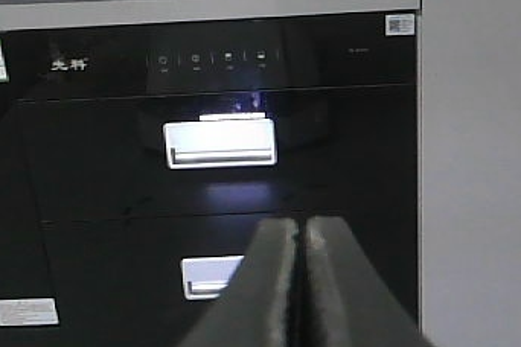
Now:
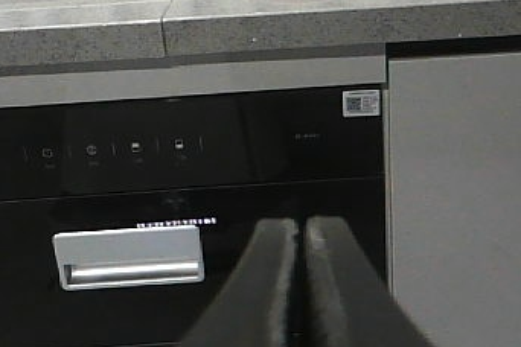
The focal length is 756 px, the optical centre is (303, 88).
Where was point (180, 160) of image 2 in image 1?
[261, 68]
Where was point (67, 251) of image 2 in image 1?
[174, 138]
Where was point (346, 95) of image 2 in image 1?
[388, 18]
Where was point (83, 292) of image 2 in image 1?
[184, 171]
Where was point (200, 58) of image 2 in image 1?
out of view
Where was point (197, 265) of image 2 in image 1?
[270, 152]
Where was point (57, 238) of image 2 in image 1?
[166, 126]
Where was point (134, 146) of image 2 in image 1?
[227, 56]
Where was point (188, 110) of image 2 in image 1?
[268, 28]
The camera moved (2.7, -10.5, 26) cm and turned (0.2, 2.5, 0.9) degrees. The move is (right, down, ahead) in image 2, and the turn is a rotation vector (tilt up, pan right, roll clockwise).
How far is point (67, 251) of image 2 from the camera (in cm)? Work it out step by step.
Match in image 1: (174, 138)
Lens distortion: small
Corrected for the turn = (174, 138) rotated by (-0.2, -2.5, -0.9) degrees = (141, 143)
Parallax in y = 143 - 251 = -108 px
Pixels from centre = 143 - 88 = 55 px
Depth = (focal length · move down - pixels from centre · move ahead) / parallax = (756 · (-10.5) - 55 · 26) / (-108) = (-7938 - 1430) / (-108) = -9368 / (-108) = 86.7 cm
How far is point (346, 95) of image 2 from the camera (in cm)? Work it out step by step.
Match in image 1: (388, 18)
Lens distortion: small
Corrected for the turn = (388, 18) rotated by (-0.2, -2.5, -0.9) degrees = (354, 20)
Parallax in y = 20 - 95 = -75 px
Pixels from centre = 20 - 88 = -68 px
Depth = (focal length · move down - pixels from centre · move ahead) / parallax = (756 · (-10.5) - (-68) · 26) / (-75) = (-7938 - (-1768)) / (-75) = -6170 / (-75) = 82.3 cm
